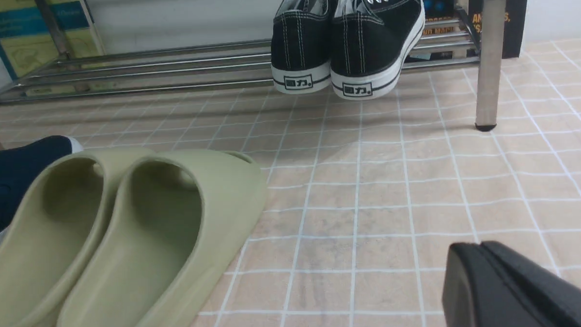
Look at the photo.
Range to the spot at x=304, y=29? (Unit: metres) Approx. 0.445 metres
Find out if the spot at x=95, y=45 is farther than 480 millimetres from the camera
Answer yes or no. Yes
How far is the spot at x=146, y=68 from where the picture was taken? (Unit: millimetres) Approx. 737 millimetres
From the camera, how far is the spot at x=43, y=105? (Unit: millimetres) Approx. 818 millimetres
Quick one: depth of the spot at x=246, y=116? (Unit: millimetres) Approx. 627 millimetres
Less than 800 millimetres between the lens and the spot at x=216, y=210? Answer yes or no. Yes
